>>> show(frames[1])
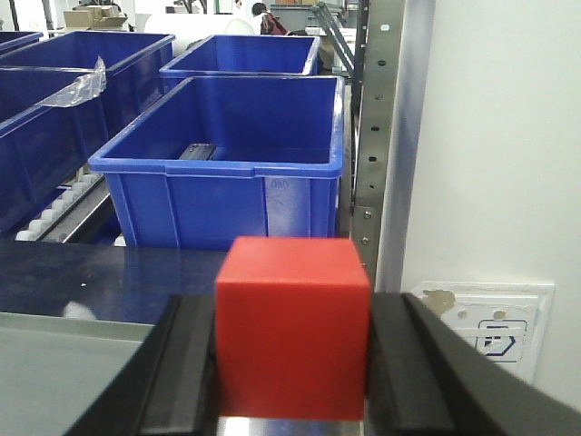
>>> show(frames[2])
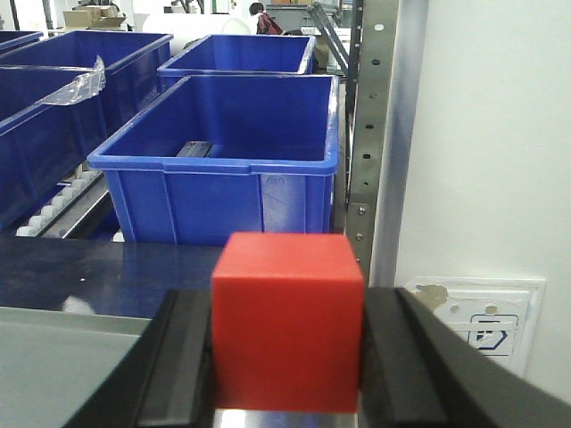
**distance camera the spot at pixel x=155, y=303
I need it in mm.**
That's 531 millimeters.

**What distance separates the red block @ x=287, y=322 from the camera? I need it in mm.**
Approximately 94 millimeters.

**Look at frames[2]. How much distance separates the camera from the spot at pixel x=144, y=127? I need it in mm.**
Roughly 756 millimeters from the viewpoint.

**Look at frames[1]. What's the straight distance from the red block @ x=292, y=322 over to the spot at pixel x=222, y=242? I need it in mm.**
approx 581 millimeters

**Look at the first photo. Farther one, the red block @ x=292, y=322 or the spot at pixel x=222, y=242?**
I'd go with the spot at pixel x=222, y=242.

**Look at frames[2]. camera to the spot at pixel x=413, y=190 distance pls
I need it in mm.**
It's roughly 818 millimeters from the lens.

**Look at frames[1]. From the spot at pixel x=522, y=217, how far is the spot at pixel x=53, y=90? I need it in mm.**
It comes to 1026 millimeters.

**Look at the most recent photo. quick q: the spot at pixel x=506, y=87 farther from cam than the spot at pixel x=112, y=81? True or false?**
False.

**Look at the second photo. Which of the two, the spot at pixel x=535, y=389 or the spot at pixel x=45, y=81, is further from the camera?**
The spot at pixel x=45, y=81 lies farther out.

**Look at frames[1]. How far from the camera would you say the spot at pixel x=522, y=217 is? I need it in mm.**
It's roughly 803 millimeters from the lens.

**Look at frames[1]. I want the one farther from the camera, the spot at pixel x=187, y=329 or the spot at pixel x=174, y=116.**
I'd go with the spot at pixel x=174, y=116.

